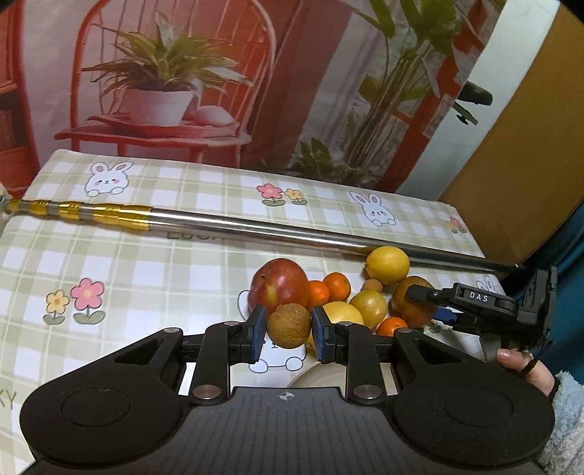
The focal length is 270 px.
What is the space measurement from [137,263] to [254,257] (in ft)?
0.464

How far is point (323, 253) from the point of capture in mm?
374

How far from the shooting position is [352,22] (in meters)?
0.389

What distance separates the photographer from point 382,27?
0.400 meters

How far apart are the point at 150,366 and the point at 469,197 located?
29.86 inches

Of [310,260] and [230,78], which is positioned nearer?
[310,260]

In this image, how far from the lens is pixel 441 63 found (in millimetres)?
474

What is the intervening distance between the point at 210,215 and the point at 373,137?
0.506 meters

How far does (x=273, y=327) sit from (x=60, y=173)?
1.377ft

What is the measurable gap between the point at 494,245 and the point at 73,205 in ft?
2.900

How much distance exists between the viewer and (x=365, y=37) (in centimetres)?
41.9

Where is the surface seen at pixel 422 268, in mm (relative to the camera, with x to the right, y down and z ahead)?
(230, 36, 423)

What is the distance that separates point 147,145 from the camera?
20.28 inches

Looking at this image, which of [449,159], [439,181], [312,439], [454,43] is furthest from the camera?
[439,181]

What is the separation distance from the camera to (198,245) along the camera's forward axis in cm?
31.8

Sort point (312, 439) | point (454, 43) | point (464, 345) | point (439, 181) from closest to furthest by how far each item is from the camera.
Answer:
point (312, 439)
point (464, 345)
point (454, 43)
point (439, 181)

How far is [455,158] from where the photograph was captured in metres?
1.105

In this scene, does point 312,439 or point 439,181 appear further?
point 439,181

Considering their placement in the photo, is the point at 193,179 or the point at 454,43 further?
the point at 454,43

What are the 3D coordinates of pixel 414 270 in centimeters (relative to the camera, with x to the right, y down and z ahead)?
(20.7, 3.9, 41.1)

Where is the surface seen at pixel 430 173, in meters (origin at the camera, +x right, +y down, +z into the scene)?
(0.692, -0.353, 1.160)

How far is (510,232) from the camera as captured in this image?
21.04 inches

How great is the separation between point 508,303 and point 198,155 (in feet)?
2.069
